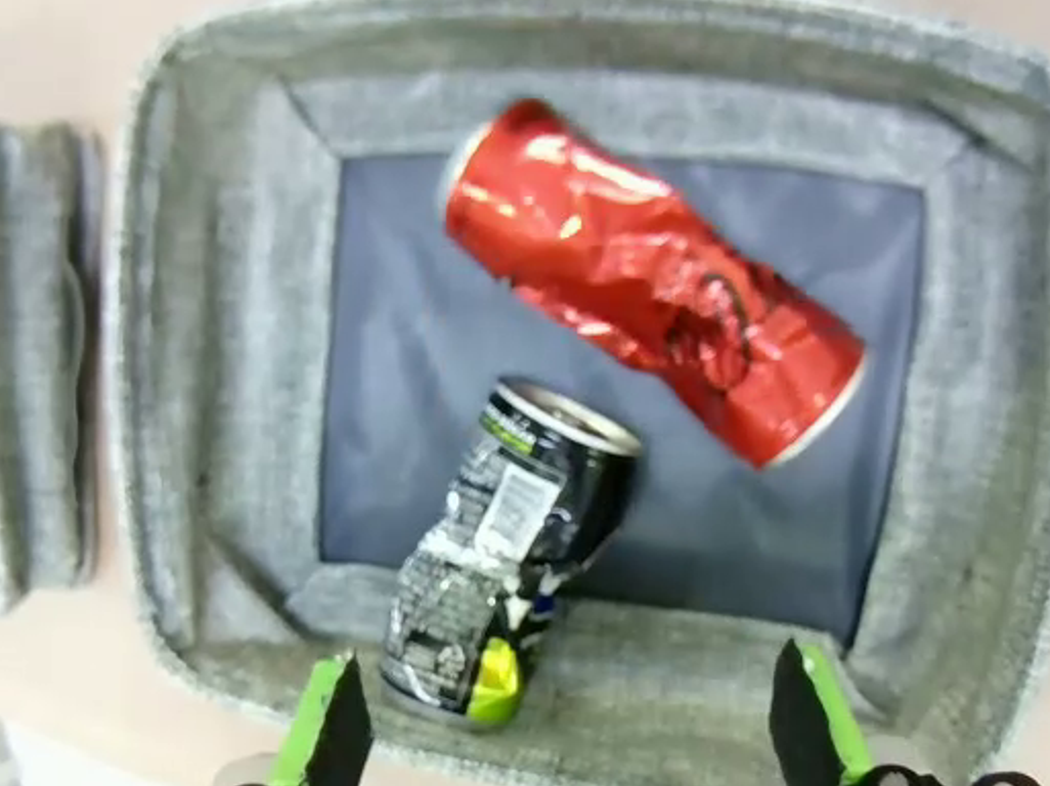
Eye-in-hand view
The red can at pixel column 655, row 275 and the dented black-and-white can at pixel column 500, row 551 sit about 9.4 cm from each other.
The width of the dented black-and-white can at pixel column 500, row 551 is 4.4 cm.
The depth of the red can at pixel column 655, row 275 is 19.4 cm.
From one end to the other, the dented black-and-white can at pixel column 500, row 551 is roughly 10.8 cm.
